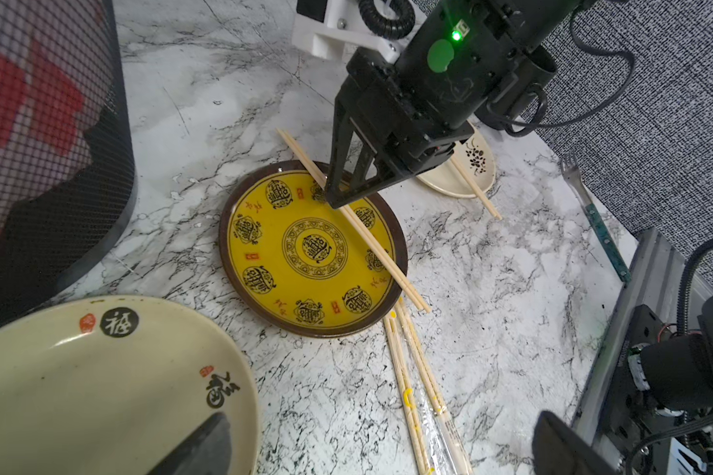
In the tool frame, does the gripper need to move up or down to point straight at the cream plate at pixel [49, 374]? Down
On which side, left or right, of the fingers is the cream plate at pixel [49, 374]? Left
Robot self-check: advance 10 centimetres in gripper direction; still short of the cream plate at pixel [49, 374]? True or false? False
